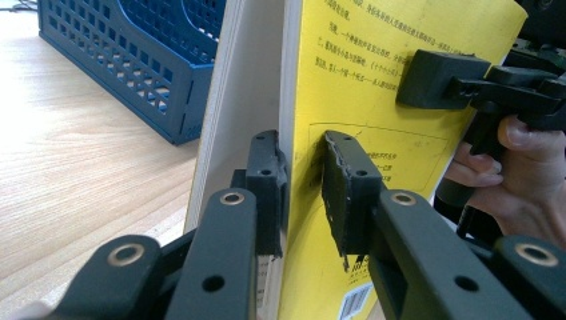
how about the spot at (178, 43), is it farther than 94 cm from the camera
No

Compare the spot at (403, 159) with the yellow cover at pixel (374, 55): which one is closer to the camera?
The yellow cover at pixel (374, 55)

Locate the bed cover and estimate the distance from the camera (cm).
Not in this picture

